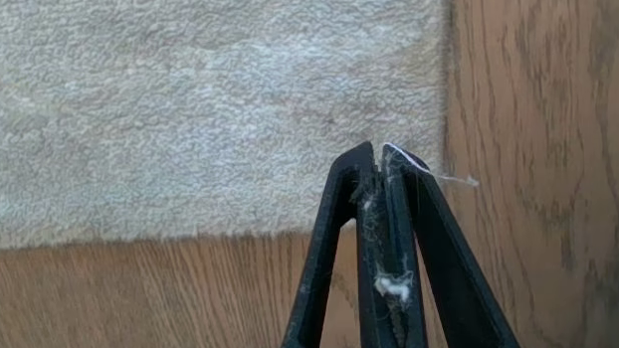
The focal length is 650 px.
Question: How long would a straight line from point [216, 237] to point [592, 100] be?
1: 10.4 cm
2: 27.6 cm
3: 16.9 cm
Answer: 2: 27.6 cm

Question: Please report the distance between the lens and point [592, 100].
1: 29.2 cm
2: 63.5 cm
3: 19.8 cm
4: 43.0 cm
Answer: 4: 43.0 cm

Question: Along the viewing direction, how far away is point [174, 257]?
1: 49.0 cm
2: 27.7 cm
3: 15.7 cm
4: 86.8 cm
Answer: 1: 49.0 cm

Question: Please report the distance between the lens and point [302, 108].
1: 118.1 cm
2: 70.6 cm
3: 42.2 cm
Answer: 3: 42.2 cm

